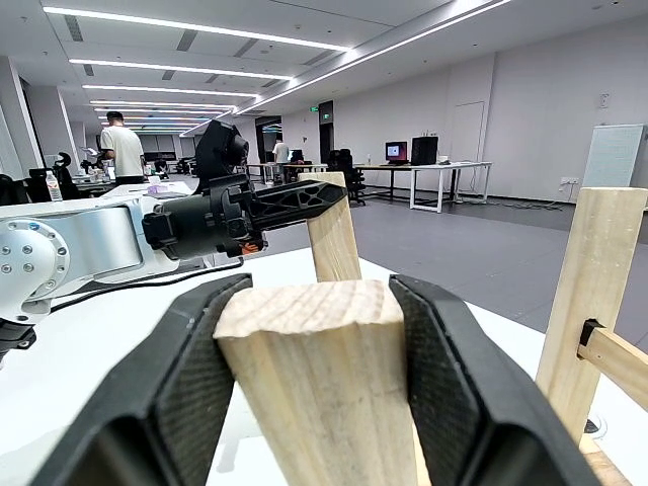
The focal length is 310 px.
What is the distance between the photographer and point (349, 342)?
75mm

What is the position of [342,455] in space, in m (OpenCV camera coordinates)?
(0.006, 0.056, 0.089)

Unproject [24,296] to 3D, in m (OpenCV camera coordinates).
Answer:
(-0.197, 0.023, 0.201)

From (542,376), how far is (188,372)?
25.2cm

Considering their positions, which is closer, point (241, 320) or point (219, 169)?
point (241, 320)

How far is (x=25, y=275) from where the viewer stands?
19.9cm

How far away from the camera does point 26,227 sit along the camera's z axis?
201 mm

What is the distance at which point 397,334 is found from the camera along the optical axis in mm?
75

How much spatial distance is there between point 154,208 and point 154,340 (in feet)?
0.678

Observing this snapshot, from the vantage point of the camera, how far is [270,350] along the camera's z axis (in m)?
0.075

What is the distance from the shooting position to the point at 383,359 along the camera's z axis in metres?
0.077

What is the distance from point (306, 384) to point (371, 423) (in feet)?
0.074

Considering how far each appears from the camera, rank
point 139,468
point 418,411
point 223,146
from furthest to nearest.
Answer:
point 223,146
point 418,411
point 139,468

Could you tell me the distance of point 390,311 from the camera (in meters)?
0.077

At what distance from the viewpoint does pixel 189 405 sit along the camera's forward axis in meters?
0.061

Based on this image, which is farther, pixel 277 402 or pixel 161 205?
pixel 161 205

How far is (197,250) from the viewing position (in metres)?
0.239

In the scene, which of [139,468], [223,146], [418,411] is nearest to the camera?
[139,468]

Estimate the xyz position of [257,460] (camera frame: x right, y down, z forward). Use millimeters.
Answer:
(-57, 174, 270)

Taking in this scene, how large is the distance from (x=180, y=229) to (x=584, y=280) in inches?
10.86

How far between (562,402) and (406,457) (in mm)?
194

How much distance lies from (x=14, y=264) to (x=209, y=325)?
0.696 ft

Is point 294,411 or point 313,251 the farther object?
point 313,251
